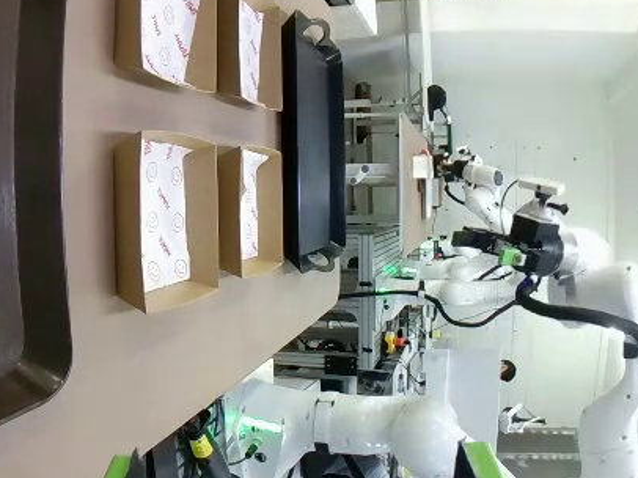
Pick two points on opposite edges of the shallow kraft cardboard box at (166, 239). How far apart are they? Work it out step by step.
Actual size ≈ 15.8 cm
Edge pixels: (166, 132), (166, 308)
Size in the image = 308 − 132 = 176 px
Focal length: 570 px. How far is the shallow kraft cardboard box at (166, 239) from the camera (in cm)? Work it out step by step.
Distance = focal length × actual size ÷ size in the image = 570 × 15.8 ÷ 176 = 51.2 cm
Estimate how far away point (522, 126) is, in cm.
436.1
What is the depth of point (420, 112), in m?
3.669
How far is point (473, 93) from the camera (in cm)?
444.8
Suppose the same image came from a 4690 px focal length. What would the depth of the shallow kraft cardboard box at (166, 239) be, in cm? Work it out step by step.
Distance = focal length × actual size ÷ size in the image = 4690 × 15.8 ÷ 176 = 421.0 cm
